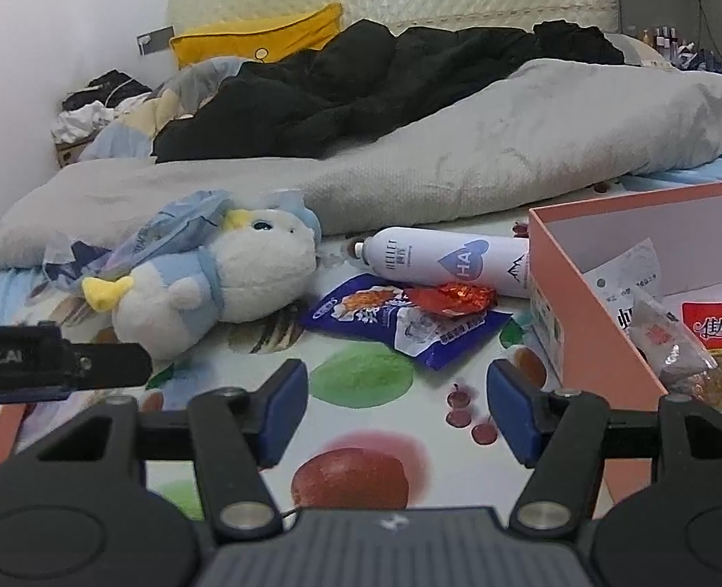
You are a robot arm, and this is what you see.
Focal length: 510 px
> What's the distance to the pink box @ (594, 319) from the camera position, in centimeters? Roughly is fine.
28 cm.
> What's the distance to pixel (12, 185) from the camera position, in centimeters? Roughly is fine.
138 cm.
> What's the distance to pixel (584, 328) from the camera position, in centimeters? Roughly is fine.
30 cm.
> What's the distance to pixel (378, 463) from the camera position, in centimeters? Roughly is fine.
35 cm.
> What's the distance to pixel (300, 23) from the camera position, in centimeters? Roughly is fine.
162 cm.
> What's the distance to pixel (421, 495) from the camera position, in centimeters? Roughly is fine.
32 cm.
